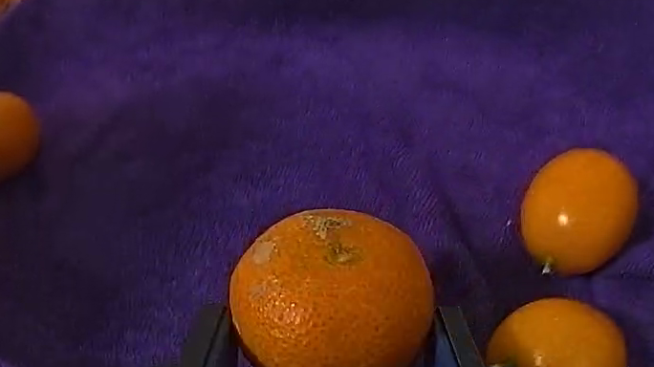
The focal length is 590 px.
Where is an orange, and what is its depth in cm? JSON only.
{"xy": [332, 304], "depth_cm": 10.2}
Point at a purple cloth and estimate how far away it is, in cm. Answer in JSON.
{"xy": [215, 101], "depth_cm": 23.7}
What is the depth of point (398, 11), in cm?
24.2
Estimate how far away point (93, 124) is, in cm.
23.9
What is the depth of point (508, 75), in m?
0.222
